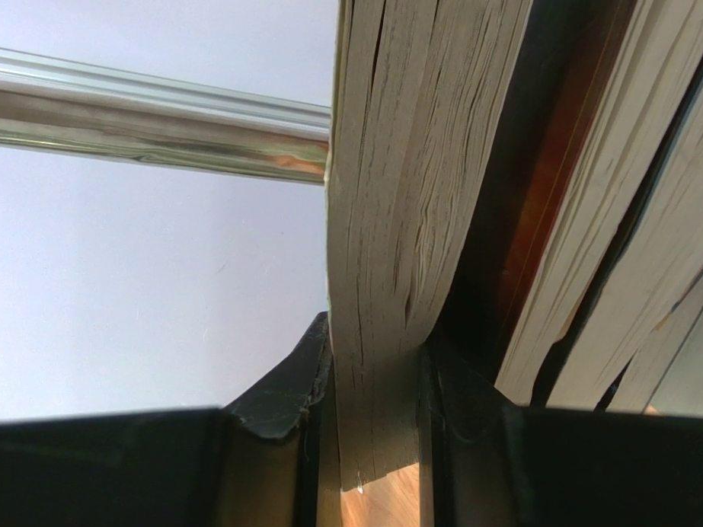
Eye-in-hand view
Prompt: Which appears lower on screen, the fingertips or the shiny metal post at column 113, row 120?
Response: the fingertips

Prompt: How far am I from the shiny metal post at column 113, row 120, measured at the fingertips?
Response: roughly 154 mm

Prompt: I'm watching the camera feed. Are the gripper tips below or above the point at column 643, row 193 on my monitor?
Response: below

